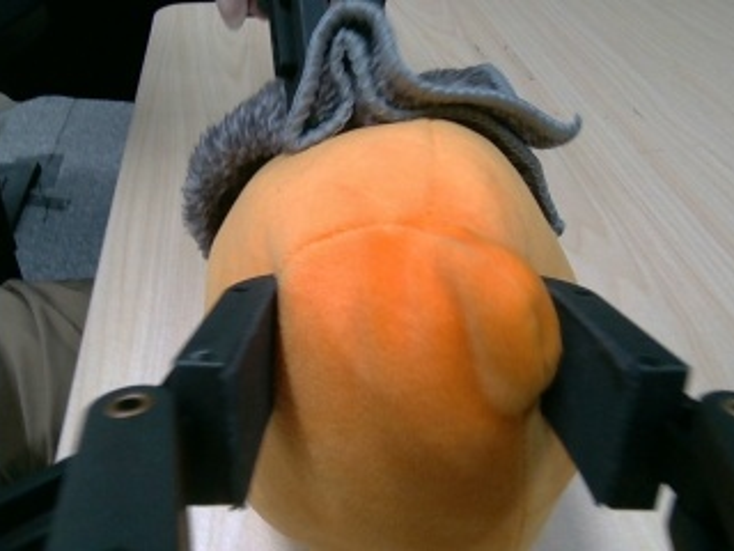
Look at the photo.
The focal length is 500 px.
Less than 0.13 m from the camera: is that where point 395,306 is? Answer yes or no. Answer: Yes.
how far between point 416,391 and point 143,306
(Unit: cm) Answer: I'd say 18.3 cm.
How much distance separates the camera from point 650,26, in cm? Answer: Estimated at 45.7 cm.
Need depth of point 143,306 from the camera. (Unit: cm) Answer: 22.3 cm from the camera.
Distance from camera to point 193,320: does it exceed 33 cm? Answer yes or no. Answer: No.
